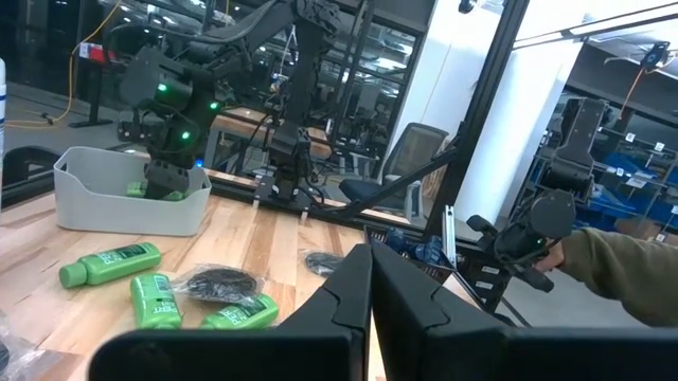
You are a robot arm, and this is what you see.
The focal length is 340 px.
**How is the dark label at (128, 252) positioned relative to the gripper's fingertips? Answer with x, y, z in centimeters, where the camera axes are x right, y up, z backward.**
[-26.1, -5.0, -29.3]

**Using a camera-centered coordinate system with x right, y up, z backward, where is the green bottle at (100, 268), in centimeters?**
[-25.9, -8.0, -36.5]

